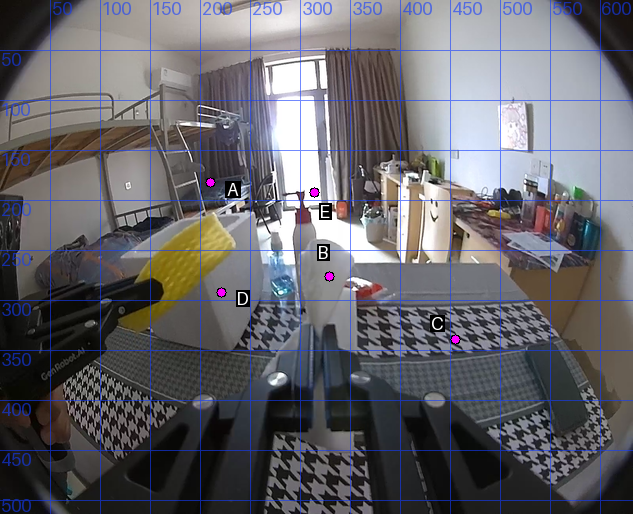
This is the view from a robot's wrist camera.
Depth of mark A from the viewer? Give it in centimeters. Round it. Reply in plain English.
The depth of mark A is 342 cm.
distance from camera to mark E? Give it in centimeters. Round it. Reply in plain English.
The distance from the camera to mark E is 376 cm.
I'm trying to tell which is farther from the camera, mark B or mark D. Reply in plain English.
Between mark D and mark B, the one that lies farther from the camera is mark D.
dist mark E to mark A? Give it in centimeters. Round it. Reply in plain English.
Mark A lies at a distance from mark E of about 169 cm.
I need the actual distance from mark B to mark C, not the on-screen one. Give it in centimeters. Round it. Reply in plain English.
Going straight from mark B to mark C covers 28 cm.
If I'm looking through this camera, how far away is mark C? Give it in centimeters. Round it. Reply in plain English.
The distance from the camera to mark C is 31 cm.
